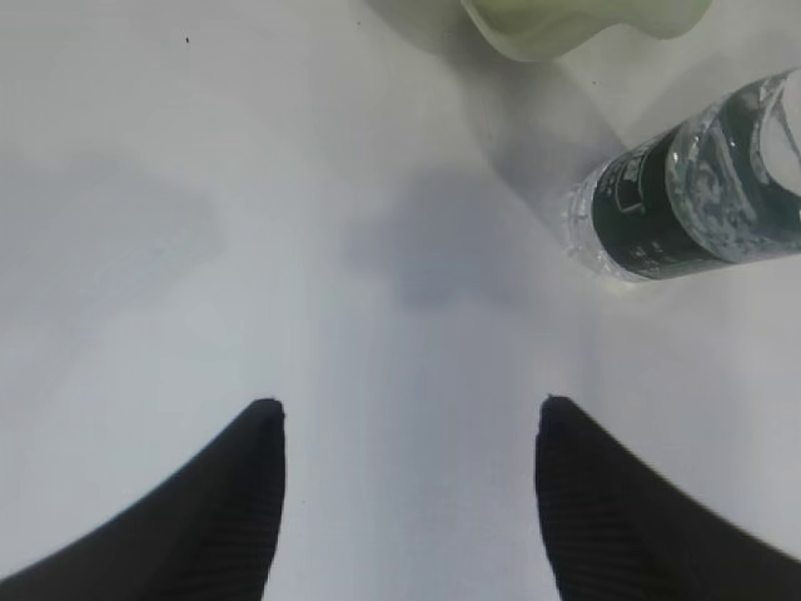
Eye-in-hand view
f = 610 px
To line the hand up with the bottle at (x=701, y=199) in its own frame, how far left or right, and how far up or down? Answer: right: 9.2 cm / up: 2.6 cm
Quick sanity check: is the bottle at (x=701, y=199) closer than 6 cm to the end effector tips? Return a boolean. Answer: false
